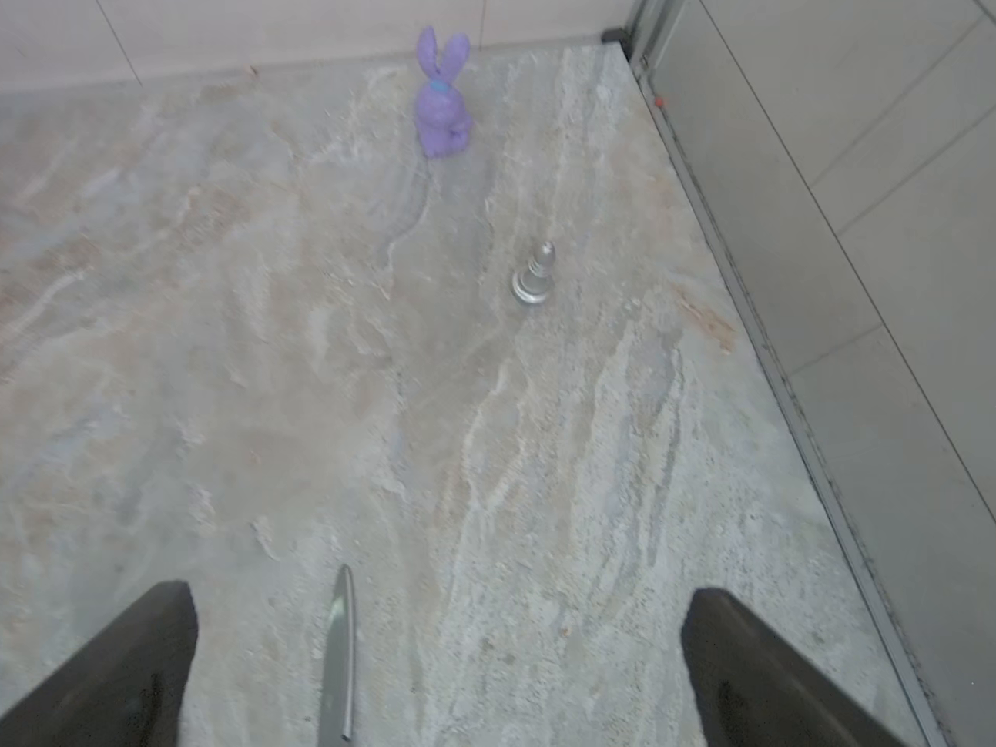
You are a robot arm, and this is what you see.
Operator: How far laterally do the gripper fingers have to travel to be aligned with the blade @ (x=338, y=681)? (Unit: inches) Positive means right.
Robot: -2.1
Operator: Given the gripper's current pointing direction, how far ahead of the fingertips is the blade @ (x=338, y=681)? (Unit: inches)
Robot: 3.9
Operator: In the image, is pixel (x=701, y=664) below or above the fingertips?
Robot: below
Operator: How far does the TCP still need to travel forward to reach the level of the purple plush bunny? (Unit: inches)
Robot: 13.1
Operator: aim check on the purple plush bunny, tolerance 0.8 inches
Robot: no
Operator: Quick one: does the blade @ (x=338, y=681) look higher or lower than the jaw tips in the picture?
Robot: lower
